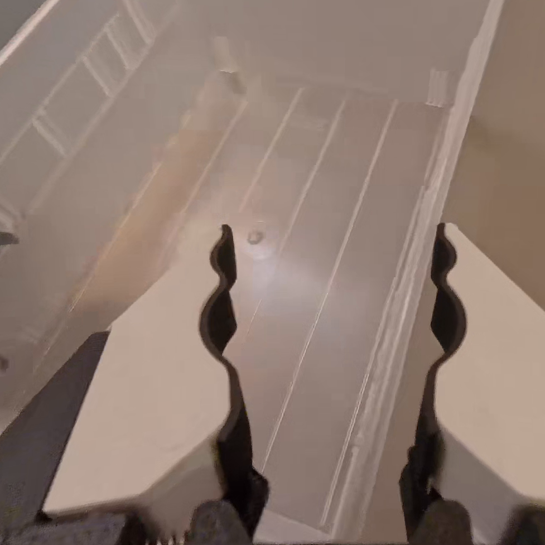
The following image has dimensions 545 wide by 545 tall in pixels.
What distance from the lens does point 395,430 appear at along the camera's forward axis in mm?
209

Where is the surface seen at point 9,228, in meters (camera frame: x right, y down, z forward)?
(-0.124, -0.021, 0.239)

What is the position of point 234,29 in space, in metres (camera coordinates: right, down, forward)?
(-0.022, -0.160, 0.302)

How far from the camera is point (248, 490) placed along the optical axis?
0.207m

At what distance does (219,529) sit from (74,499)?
0.021 metres

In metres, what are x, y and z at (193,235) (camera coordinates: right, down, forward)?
(-0.045, -0.022, 0.283)

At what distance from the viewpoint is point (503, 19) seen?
1.018 ft

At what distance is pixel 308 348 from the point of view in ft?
0.771

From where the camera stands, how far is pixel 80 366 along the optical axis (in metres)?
0.088

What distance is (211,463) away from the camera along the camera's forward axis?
0.070 m

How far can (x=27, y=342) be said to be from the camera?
26.1cm

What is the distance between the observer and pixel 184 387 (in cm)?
8.0

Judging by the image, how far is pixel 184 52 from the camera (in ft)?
1.009
